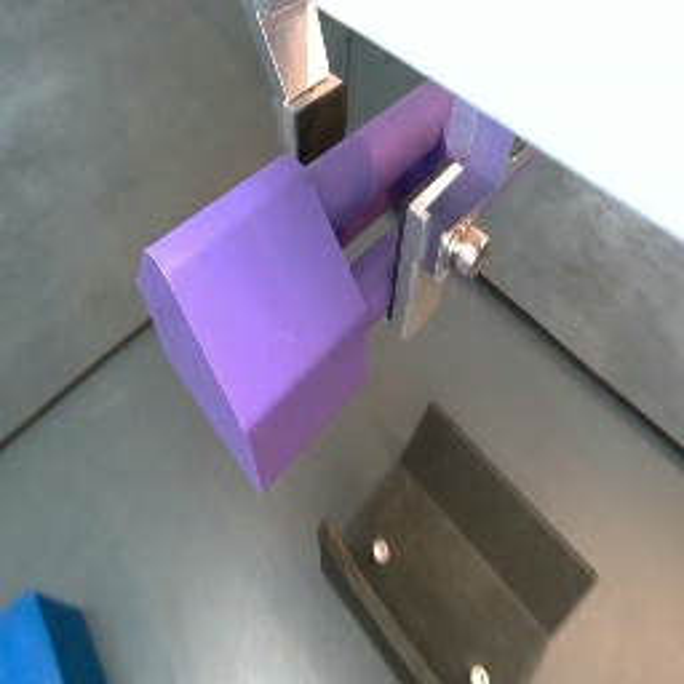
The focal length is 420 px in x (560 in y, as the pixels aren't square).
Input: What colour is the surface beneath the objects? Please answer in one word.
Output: Grey
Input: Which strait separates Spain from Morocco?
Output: The Strait of Gibraltar
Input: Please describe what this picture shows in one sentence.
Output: A robot's gripper holds a purple plastic object with an angular end above a grey surface, on which there are a dark channel-shaped bracket with two bolts and part of a blue object.
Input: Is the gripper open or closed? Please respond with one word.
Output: Closed
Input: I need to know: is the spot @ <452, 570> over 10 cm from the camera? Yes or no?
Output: yes
